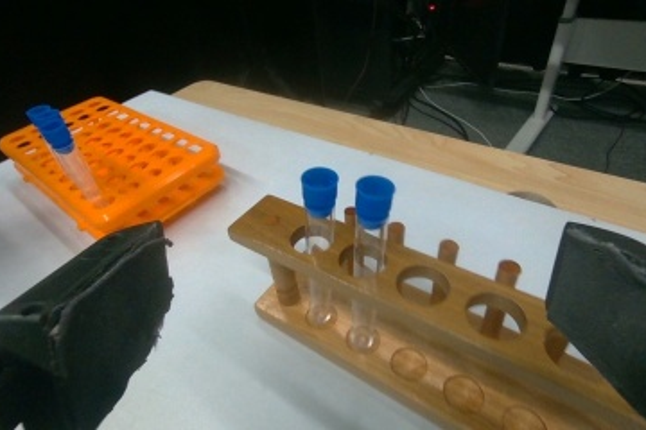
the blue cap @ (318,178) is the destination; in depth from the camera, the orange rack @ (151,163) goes closer
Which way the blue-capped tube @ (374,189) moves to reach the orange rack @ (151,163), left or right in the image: left.
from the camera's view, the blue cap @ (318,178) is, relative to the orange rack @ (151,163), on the right.
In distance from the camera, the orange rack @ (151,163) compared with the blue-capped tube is farther.
